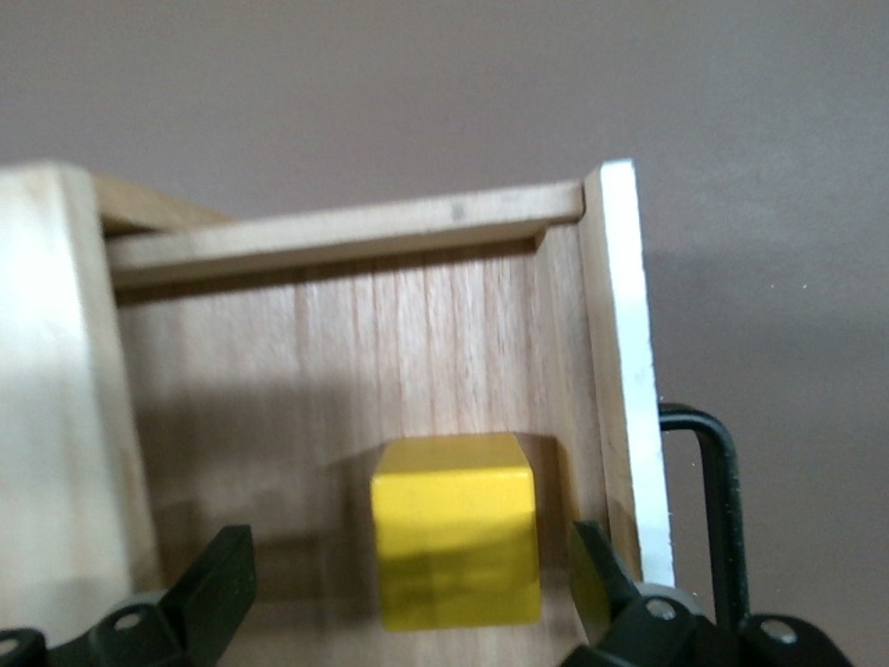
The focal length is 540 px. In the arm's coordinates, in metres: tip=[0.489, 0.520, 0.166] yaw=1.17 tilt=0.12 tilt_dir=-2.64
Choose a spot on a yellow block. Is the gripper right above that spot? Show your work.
Yellow block: pixel (456, 546)
Where the gripper would land: (412, 531)
Error right in the image ≈ 0.014 m
Error up in the image ≈ 0.000 m
Image right, in the arm's axes = (cos(yaw), sin(yaw)) = (cos(1.17), sin(1.17)) = (0.390, 0.921)
Image up, in the arm's axes = (-sin(yaw), cos(yaw)) = (-0.921, 0.390)
Move = error right × image right + error up × image up = 0.014 × (0.390, 0.921) + 0.000 × (-0.921, 0.390) = (0.005, 0.013) m
New position = tip + move = (0.489, 0.520) + (0.005, 0.013) = (0.494, 0.533) m
Distance to move = √(0.005² + 0.013²) = 0.014 m
Lined up (within 0.02 m)? 0.014 < 0.02, so yes
